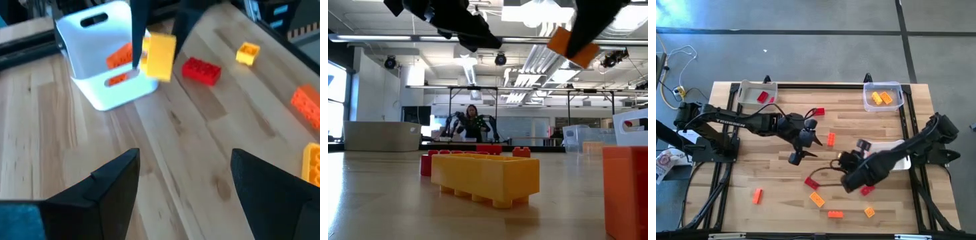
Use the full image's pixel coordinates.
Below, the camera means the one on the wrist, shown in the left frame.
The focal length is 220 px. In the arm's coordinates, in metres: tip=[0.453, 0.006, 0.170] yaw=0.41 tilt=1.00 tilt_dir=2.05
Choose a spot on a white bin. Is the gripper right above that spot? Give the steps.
White bin: at (99, 93)
Going straight down, the gripper lands at: (197, 230)
Gap right in the picture ≈ -0.135 m
Gap up in the picture ≈ 0.185 m
Picture right, in the arm's axes = (cos(yaw), sin(yaw)) = (cos(0.41), sin(0.41)) = (0.917, 0.399)
Picture up, in the arm's axes = (-sin(yaw), cos(yaw)) = (-0.399, 0.917)
Move = gap right · picture right + gap up · picture up = -0.135 · (0.917, 0.399) + 0.185 · (-0.399, 0.917) = (-0.198, 0.116) m
Target = tip + move = (0.453, 0.006) + (-0.198, 0.116) = (0.255, 0.122) m
Distance to move = √((-0.198)² + 0.116²) = 0.229 m
Lined up (within 0.02 m)? 0.229 ≥ 0.02, so no
